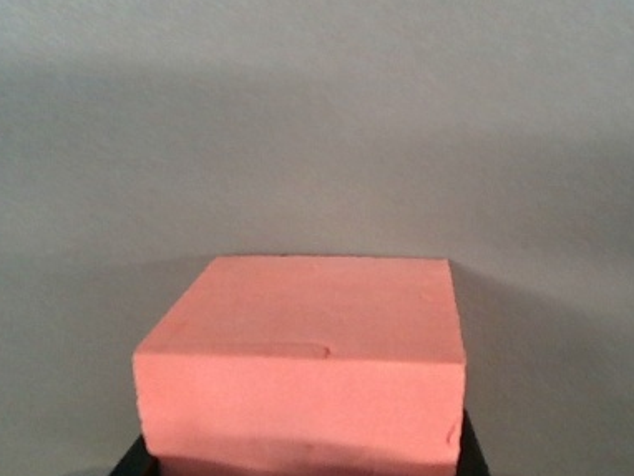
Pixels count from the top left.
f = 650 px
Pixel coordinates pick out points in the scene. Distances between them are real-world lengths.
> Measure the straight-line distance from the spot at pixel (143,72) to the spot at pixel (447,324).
The vector from the spot at pixel (143,72) to the spot at pixel (447,324) has a length of 97 millimetres.
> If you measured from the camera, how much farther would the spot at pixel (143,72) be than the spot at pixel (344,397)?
The range offset of the spot at pixel (143,72) beyond the spot at pixel (344,397) is 46 millimetres.
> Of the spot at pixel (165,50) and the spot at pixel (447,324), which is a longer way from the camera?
When the spot at pixel (165,50) and the spot at pixel (447,324) are compared by camera distance, the farther is the spot at pixel (165,50).
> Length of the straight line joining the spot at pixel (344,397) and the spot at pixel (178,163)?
Straight-line distance, the spot at pixel (344,397) to the spot at pixel (178,163): 81 millimetres.
